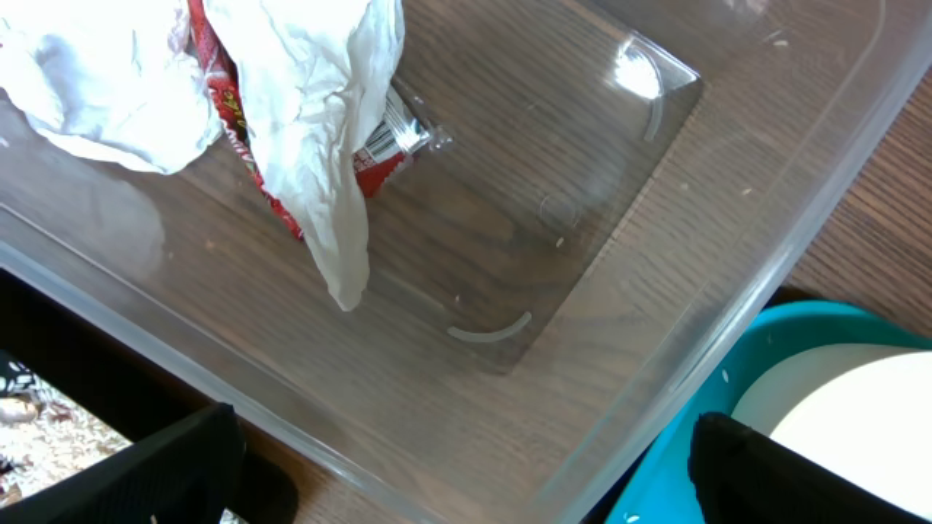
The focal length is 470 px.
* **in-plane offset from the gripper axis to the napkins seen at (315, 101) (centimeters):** 5.3 to the left; 5.1 up
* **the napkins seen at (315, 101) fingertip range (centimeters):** 12.5
